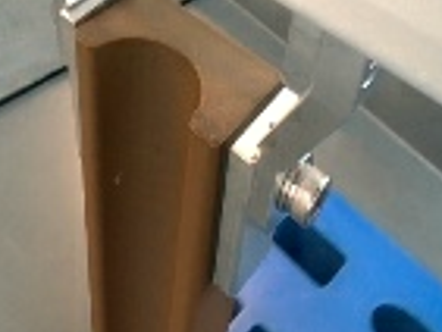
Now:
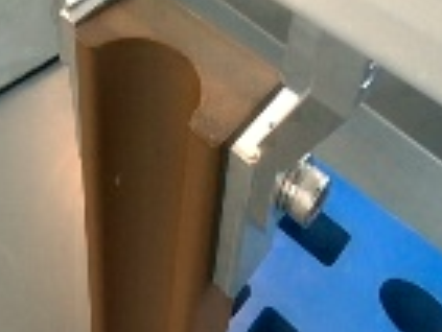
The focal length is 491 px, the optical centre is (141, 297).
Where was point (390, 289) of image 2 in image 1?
[382, 315]
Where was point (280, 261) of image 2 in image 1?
[274, 279]
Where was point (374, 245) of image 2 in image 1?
[370, 270]
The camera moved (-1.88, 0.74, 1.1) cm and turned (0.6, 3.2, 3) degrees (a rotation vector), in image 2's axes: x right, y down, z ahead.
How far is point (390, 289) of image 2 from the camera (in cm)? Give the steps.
In image 1: (382, 315)
Lens distortion: small
Without the rotation = (382, 315) rotated by (-0.6, -3.2, -3) degrees = (350, 308)
Disparity in x = 350 - 390 = -40 px
Pixels from centre = 350 - 141 = 209 px
Depth = (focal length * move right - pixels from centre * move ahead) / disparity = (491 * (-1.88) - 209 * 1.1) / (-40) = (-923.08 - 229.9) / (-40) = -1152.98 / (-40) = 28.8 cm
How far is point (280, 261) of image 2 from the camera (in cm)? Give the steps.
In image 1: (274, 279)
Lens distortion: small, but non-square pixels can throw off triangulation
Depth by eye ~ 28.8 cm
